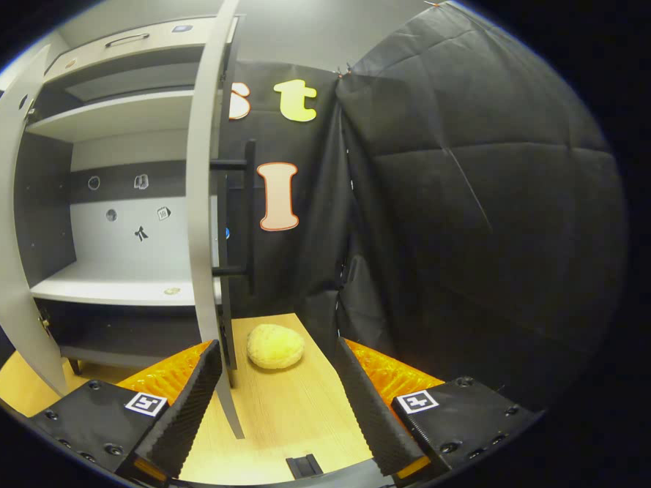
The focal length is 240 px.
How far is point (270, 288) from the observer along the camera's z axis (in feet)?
2.774

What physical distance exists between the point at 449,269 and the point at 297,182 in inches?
24.42

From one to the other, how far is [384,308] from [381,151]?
0.611 metres

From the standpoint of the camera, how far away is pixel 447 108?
41.9 cm

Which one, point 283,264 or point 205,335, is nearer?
point 205,335

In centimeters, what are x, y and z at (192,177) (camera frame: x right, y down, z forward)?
(-6.9, -4.1, 10.4)

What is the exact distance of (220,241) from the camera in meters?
0.315

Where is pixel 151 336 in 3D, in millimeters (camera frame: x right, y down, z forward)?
(-349, 227, 350)

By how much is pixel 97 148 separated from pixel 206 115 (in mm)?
547

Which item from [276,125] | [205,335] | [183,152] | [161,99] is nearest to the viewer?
[205,335]

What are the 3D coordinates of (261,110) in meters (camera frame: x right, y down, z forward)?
(-0.219, -0.589, 0.743)

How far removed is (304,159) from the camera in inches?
33.59

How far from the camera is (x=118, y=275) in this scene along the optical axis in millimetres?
345

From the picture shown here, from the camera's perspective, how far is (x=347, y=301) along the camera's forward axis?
0.908 metres

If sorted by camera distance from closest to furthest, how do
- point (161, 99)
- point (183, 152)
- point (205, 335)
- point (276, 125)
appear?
point (205, 335) < point (161, 99) < point (183, 152) < point (276, 125)

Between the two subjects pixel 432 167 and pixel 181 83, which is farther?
pixel 432 167

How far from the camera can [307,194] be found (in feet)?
2.881

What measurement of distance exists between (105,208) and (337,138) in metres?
0.892

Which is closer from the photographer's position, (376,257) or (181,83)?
(181,83)

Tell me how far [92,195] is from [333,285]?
888 millimetres

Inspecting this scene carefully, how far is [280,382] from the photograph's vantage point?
46.1 centimetres

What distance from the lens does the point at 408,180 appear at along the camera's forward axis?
0.598 metres

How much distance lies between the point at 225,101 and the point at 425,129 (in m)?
0.479
